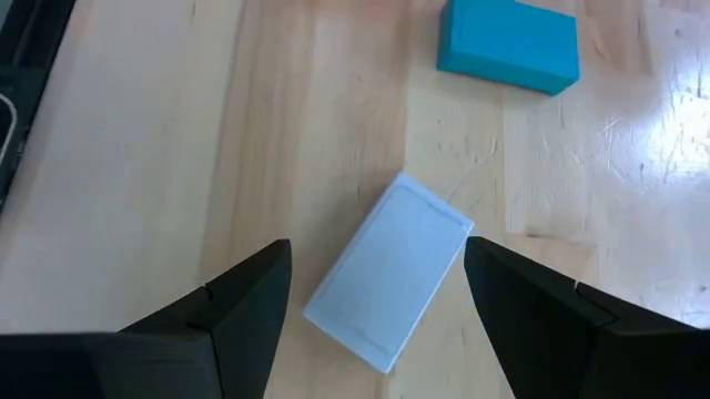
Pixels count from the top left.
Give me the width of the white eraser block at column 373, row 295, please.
~3.4 centimeters
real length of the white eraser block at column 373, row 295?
~6.1 centimeters
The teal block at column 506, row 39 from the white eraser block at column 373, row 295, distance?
~12.4 centimeters
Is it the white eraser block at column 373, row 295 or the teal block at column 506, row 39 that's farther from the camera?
the teal block
